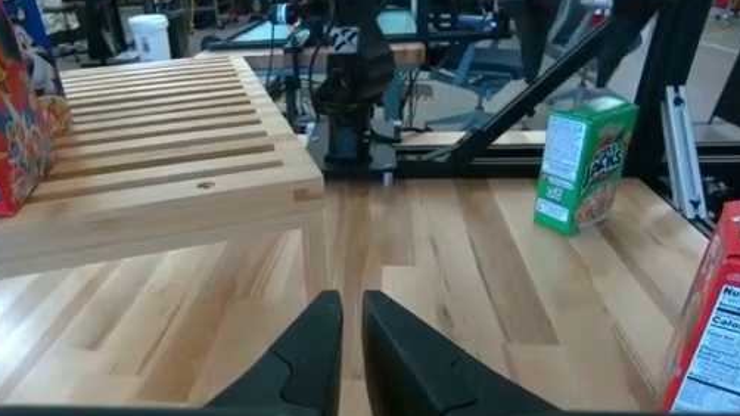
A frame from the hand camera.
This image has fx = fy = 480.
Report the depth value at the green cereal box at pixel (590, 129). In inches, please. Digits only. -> 16.6
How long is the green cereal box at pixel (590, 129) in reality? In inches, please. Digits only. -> 5.1
